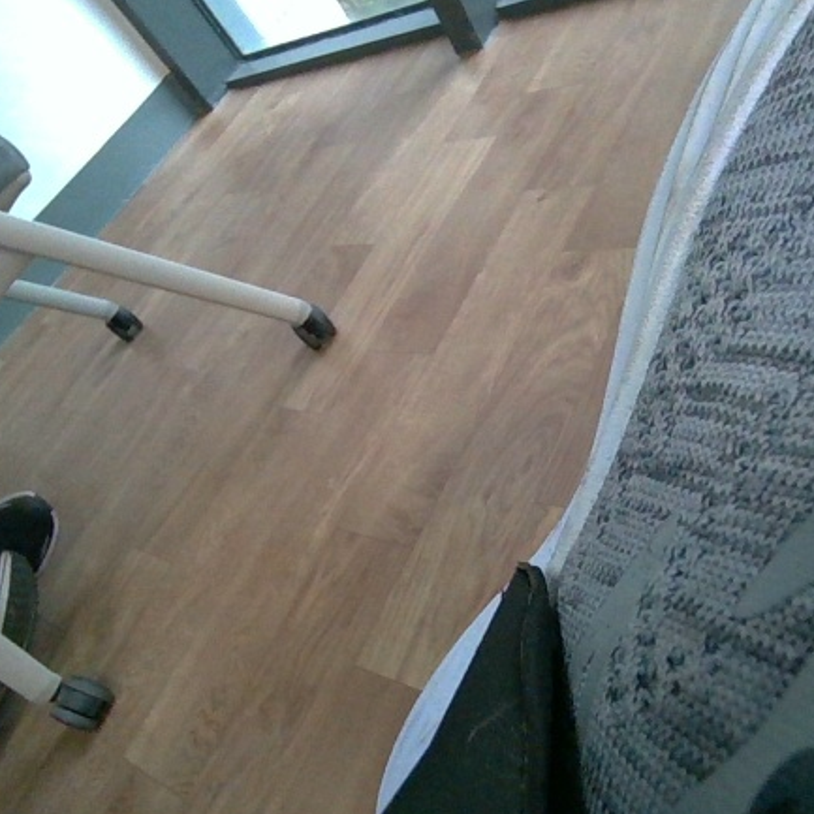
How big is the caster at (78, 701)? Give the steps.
True size ≈ 5.6 cm
Opposite edges: (57, 691), (105, 715)
Size in the image = √((105 − 57)² + (715 − 691)²) = 54 px
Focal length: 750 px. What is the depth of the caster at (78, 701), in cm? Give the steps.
Depth = focal length × true size / size in the image = 750 × 5.6 / 54 = 77.8 cm
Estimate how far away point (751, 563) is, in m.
0.08
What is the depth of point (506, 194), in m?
0.96
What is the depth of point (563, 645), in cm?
7.8
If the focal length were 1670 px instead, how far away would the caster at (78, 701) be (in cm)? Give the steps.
Depth = focal length × true size / size in the image = 1670 × 5.6 / 54 = 173.2 cm
